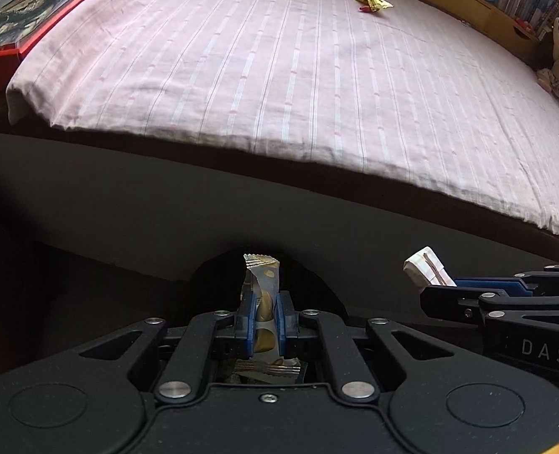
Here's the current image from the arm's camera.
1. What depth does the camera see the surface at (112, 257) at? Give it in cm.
67.7
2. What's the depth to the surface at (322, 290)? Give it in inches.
18.9
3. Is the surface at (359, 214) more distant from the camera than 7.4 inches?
yes
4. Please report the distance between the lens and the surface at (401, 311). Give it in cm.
75.2
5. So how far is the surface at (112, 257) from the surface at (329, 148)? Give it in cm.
63.8
